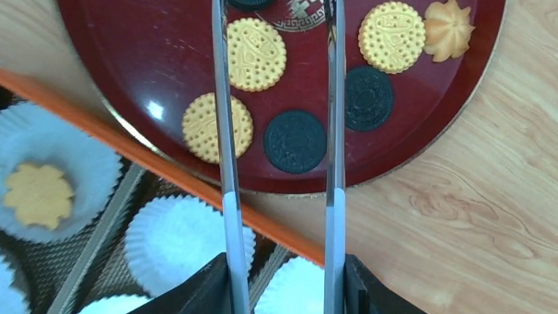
Should someone push the tan cookie @ (40,194) leftward, as the camera sees it, to bring it within the gripper's reach?
No

If the wrist camera were aimed at the tan cookie @ (40,194), which way should it pan to aim at the black cookie @ (295,134), left or right?
Right

Pushing the dark red plate @ (140,34) from its right side in the image, would it travel toward the edge or the middle of the photo?
The edge

